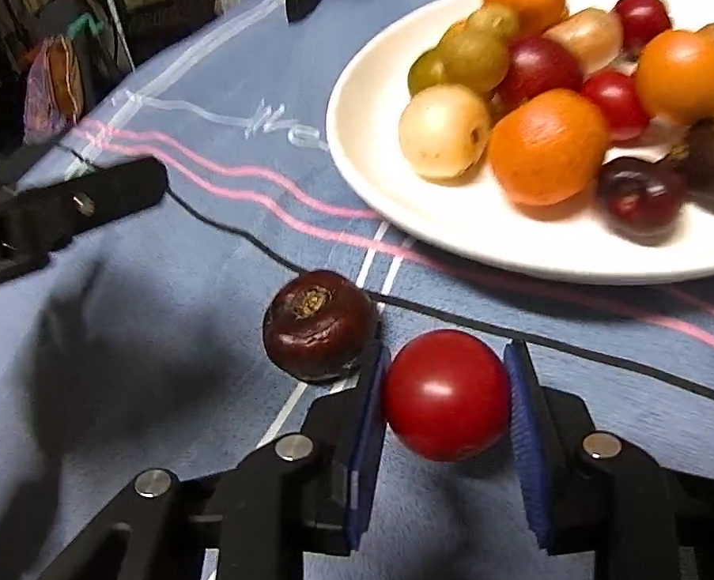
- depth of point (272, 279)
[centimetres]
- 20.8 cm
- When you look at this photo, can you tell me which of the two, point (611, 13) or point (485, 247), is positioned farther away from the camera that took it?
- Point (611, 13)
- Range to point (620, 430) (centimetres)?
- 12.1 cm
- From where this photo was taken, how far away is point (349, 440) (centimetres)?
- 8.9 cm
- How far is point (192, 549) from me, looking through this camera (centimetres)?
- 7.4 cm
